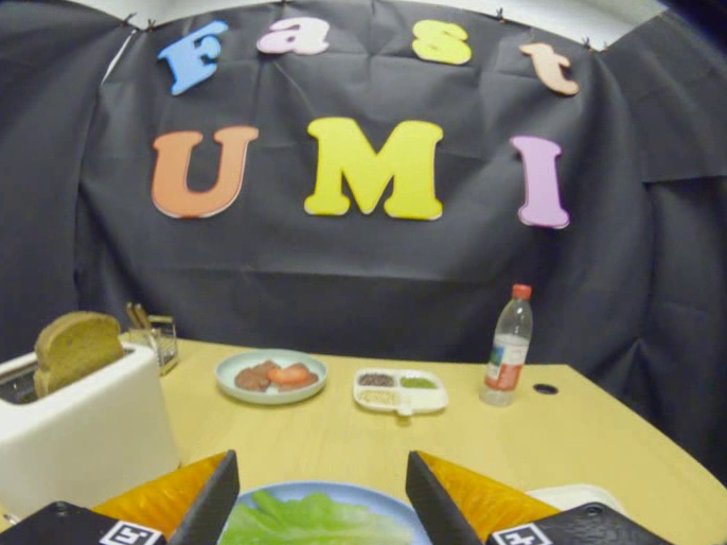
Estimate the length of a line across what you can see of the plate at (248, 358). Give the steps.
True size ≈ 21.4 cm
Edge pixels: (215, 376), (326, 376)
Size in pixels = 326 − 215 = 111 px
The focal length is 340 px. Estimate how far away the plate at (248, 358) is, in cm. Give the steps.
Depth = focal length × true size ÷ size in pixels = 340 × 21.4 ÷ 111 = 65.5 cm
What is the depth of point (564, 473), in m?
0.323
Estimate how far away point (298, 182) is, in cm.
86.8
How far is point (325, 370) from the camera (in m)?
0.641
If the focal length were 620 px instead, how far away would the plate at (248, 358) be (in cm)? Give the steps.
Depth = focal length × true size ÷ size in pixels = 620 × 21.4 ÷ 111 = 119.5 cm
